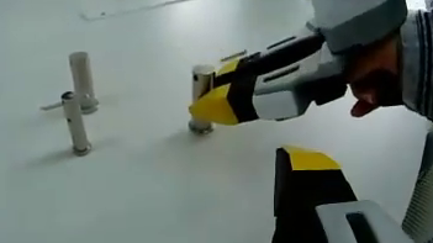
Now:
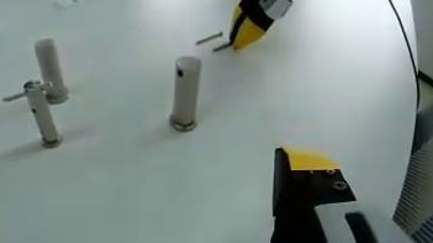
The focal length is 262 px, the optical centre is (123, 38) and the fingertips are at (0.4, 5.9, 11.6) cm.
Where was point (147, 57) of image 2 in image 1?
[172, 71]
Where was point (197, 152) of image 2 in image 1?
[214, 162]
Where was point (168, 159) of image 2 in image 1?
[186, 169]
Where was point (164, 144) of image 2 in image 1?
[183, 154]
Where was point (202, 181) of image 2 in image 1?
[217, 188]
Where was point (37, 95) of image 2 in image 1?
[73, 106]
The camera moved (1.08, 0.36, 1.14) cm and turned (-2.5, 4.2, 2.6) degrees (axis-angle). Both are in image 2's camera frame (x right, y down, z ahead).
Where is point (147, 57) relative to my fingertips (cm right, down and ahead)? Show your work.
Same point in image 1: (172, 71)
Lens distortion: small
With the camera's turn undone = (172, 71) rotated by (2.5, -4.2, -2.6) degrees = (153, 57)
Parallax in x = 153 - 147 = 6 px, too small to triangulate
Depth by eye ~ 32.3 cm
Right of the camera = (x - centre x) * depth / focal length = (147 - 123) * 32.3 / 262 = 3.0 cm
Down from the camera = (y - centre y) * depth / focal length = (57 - 38) * 32.3 / 262 = 2.3 cm
From the fingertips = (right, down, depth) - fingertips = (3.0, 2.3, 32.3) - (0.4, 5.9, 11.6) = (2.6, -3.6, 20.7) cm
Between the fingers? no
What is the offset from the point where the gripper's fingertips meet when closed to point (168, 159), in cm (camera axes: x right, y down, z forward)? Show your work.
Same point in image 1: (186, 169)
Lens distortion: too large to triangulate
Depth by eye ~ 18.7 cm
Right of the camera ~ 3.5 cm
Down from the camera ~ 9.5 cm
From the fingertips = (right, down, depth) - fingertips = (3.5, 9.5, 18.7) - (0.4, 5.9, 11.6) = (3.1, 3.6, 7.1) cm
Between the fingers? no
